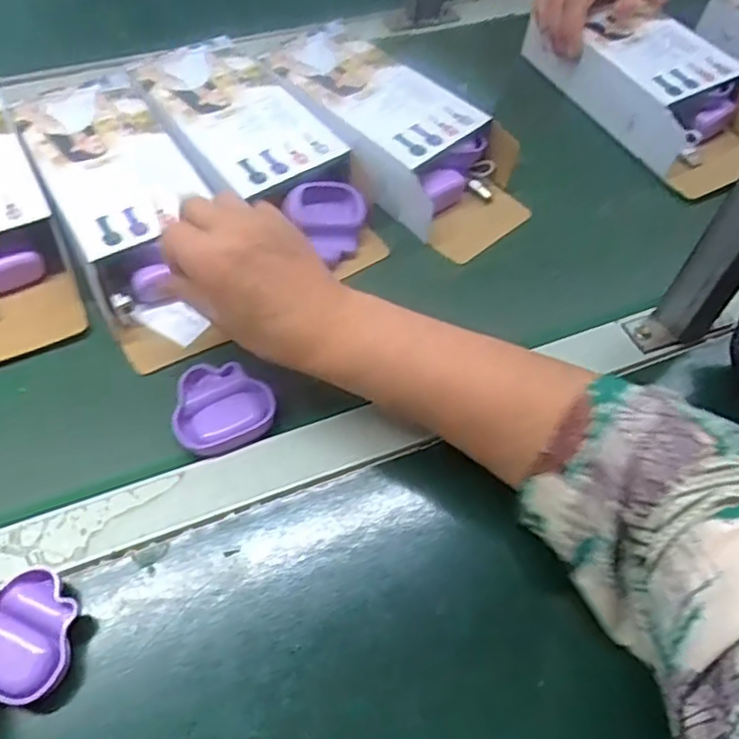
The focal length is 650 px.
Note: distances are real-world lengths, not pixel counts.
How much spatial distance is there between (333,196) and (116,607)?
1.036 ft

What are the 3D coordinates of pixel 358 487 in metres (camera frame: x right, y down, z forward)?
(-0.006, 0.074, 0.402)

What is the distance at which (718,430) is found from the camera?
324 millimetres

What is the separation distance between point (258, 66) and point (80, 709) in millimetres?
476

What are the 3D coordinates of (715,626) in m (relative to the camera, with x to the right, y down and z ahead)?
(0.138, 0.103, 0.256)

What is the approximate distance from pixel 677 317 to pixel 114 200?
0.40m

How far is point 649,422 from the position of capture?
0.33m

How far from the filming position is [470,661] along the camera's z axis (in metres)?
0.35

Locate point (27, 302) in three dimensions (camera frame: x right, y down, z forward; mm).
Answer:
(-240, -46, 460)

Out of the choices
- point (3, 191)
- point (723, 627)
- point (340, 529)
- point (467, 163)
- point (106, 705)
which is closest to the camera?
point (723, 627)

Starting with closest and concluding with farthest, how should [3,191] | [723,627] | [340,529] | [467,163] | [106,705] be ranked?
[723,627] < [106,705] < [340,529] < [3,191] < [467,163]

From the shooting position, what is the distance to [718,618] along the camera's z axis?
0.26m

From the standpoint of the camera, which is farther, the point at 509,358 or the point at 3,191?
the point at 3,191

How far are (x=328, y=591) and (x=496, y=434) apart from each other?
131 millimetres

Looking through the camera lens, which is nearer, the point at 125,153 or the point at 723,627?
the point at 723,627

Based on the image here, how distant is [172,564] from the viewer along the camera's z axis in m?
0.37

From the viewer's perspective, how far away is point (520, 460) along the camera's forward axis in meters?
0.36

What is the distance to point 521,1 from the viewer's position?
0.67m

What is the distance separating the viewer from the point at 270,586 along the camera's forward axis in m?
0.36

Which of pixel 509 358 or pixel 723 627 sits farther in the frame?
pixel 509 358

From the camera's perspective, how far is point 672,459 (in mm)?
321

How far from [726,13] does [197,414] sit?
58.3 cm

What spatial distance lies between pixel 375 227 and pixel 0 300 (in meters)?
0.28
